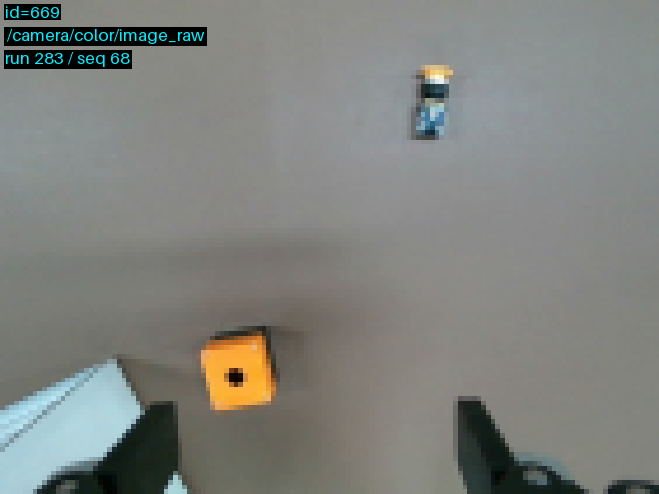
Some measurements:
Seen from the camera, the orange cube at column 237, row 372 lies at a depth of fifty-nine centimetres.
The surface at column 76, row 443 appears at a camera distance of fifty-one centimetres.
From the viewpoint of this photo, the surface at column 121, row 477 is twelve centimetres away.
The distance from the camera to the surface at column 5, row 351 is sixty-five centimetres.
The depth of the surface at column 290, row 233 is sixty-one centimetres.
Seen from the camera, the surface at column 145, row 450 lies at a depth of thirteen centimetres.
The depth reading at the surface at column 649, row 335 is sixty centimetres.
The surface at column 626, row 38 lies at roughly fifty-four centimetres from the camera.
